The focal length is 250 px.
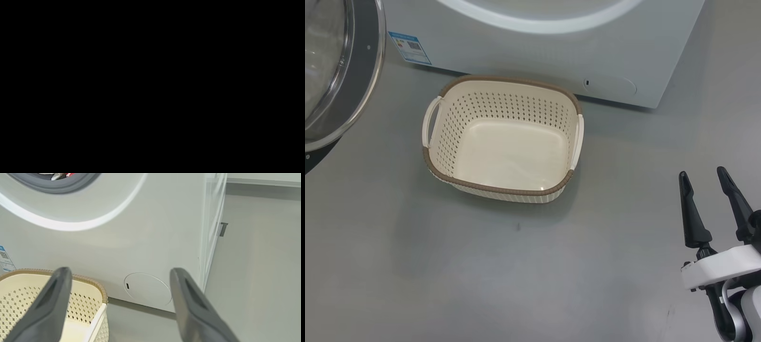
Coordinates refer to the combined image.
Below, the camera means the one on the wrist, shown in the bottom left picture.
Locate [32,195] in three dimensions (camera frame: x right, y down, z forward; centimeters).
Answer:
(-23.4, -12.3, 47.3)

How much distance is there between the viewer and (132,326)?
1.788 feet

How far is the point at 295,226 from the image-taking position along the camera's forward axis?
80.2 centimetres

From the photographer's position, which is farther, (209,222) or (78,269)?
(78,269)

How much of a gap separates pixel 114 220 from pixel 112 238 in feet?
0.13

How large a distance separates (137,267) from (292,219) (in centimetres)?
57.8

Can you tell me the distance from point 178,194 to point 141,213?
6.8cm

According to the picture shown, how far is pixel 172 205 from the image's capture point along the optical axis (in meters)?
0.38

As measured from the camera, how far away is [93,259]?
1.679 feet

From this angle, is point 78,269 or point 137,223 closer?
point 137,223

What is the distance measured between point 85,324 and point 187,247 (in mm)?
282

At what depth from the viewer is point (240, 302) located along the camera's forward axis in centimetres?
59.3

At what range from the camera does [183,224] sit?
0.40 m

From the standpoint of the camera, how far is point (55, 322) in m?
0.08

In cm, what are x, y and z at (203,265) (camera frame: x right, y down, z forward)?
(9.2, 1.4, 46.9)

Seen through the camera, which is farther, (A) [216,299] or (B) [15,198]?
(A) [216,299]

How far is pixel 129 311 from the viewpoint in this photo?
0.58m
